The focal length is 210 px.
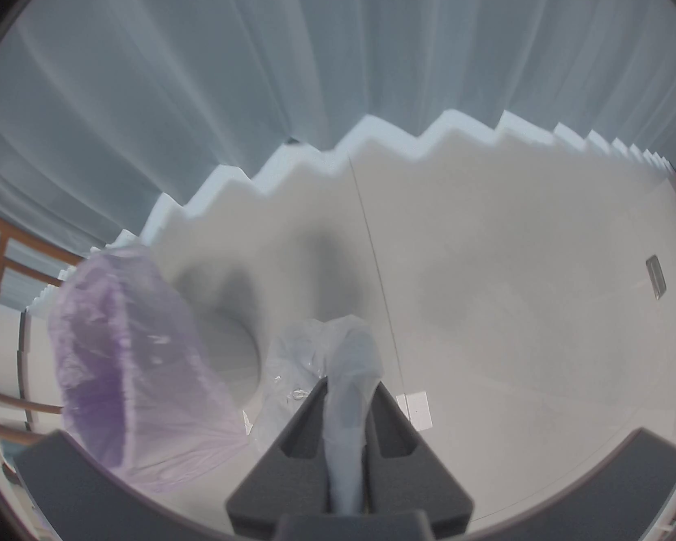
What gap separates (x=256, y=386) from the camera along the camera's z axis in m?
0.31

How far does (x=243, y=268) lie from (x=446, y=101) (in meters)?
0.56

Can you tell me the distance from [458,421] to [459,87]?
2.115ft

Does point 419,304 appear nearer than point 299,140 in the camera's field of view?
Yes

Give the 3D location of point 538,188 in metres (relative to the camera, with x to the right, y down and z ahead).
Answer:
(0.430, -0.178, 0.322)

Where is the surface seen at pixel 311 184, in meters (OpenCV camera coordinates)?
(-0.057, -0.179, 0.423)

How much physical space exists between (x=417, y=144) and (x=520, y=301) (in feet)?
1.26

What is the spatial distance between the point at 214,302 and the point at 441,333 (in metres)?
0.41

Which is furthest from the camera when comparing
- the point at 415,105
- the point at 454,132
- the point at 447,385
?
the point at 454,132

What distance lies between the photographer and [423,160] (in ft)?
1.30

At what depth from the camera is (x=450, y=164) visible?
381mm

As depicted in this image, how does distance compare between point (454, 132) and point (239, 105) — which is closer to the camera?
point (239, 105)

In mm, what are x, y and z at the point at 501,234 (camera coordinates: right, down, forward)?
(296, -65, 315)

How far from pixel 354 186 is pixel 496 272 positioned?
308 millimetres

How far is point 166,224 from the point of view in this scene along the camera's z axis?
1.581ft

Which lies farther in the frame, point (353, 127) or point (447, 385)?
point (353, 127)

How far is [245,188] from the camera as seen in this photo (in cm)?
45.3

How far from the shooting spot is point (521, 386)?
0.23 metres

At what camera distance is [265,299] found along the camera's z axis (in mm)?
362

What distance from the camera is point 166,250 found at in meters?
0.46

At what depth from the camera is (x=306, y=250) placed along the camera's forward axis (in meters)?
0.38

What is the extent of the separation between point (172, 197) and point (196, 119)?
196mm

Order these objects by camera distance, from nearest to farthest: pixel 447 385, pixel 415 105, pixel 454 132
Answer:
pixel 447 385 → pixel 415 105 → pixel 454 132
